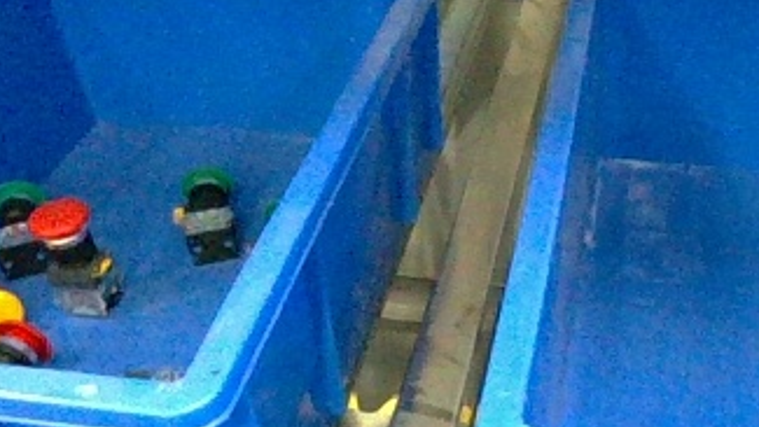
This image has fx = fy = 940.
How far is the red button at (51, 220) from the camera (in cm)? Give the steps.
Physical span ~ 4.0 cm
Endpoints: (29, 220), (89, 220)
Span in pixels = 89 - 29 = 60 px
Distance from the camera = focal length * physical span / span in pixels = 940 * 4.0 / 60 = 62.7 cm
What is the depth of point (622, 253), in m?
0.70
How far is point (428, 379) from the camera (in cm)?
54.1
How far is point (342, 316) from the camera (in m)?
0.53
